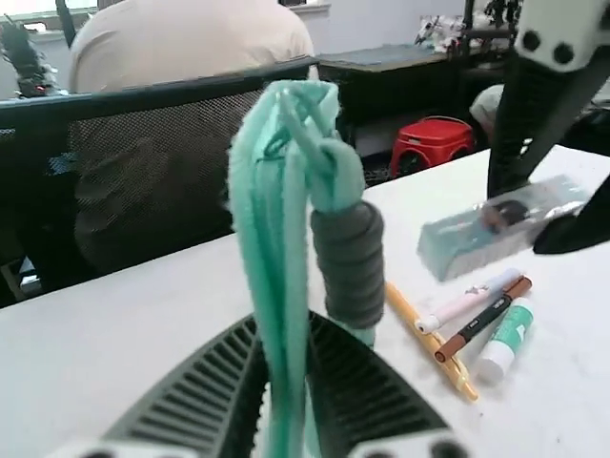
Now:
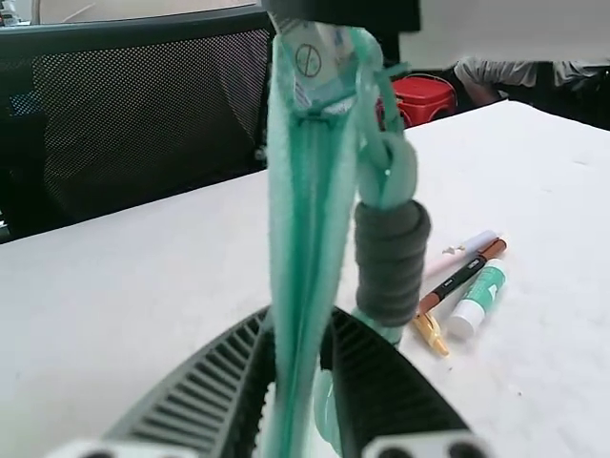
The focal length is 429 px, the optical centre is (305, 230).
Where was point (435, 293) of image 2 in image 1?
[460, 335]
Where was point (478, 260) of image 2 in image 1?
[504, 299]
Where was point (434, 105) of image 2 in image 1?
[452, 145]
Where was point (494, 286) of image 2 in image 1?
[521, 326]
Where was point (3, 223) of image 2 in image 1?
[36, 277]
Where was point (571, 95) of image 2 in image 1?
[589, 129]
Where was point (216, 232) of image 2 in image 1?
[240, 279]
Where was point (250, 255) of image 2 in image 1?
hidden
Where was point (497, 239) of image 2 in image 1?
[521, 278]
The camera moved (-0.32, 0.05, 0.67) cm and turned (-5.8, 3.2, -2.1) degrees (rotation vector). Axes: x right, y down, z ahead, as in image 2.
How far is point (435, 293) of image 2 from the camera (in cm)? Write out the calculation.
Same point in image 1: (460, 335)
Lens distortion: small
Without the rotation = (460, 335) rotated by (5.8, -3.2, 2.1) degrees = (428, 293)
Disparity in x = 428 − 435 = -7 px, too small to triangulate
Depth ≈ 32.0 cm
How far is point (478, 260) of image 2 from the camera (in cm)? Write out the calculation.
Same point in image 1: (504, 299)
Lens distortion: small
Without the rotation = (504, 299) rotated by (5.8, -3.2, 2.1) degrees = (472, 260)
Disparity in x = 472 − 478 = -6 px, too small to triangulate
Depth ≈ 35.2 cm
